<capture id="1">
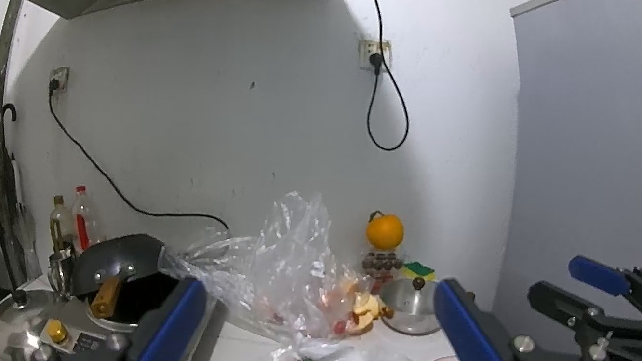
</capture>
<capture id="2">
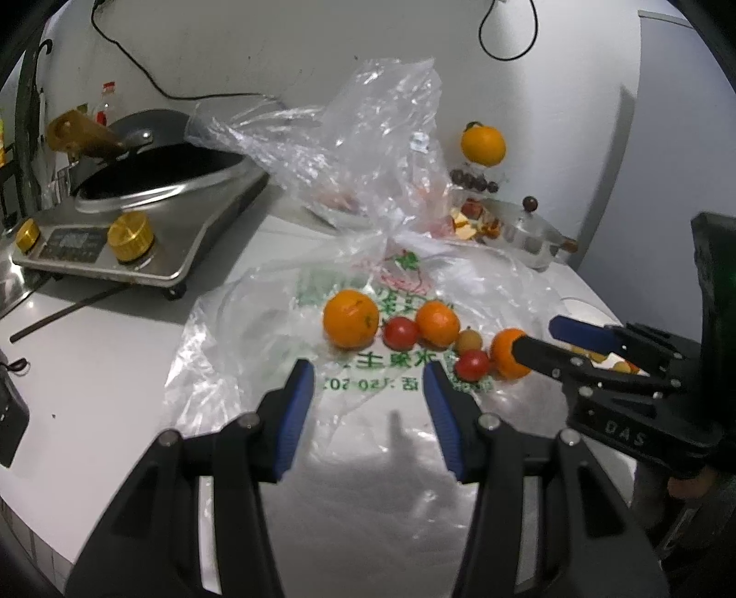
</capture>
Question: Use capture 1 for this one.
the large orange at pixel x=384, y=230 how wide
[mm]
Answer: My estimate is 97mm.

